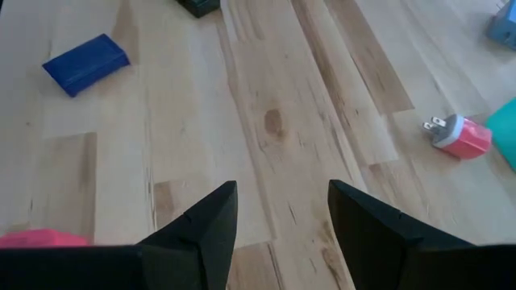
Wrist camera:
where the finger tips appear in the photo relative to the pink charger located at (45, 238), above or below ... Above.
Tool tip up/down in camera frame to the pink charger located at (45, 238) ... Down.
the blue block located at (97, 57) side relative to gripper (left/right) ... Left.
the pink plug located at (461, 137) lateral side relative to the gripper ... Right.
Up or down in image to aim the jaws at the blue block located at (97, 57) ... Up.
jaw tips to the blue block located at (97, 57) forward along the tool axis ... 15.7 cm.
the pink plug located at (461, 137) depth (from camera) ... 23.0 cm.
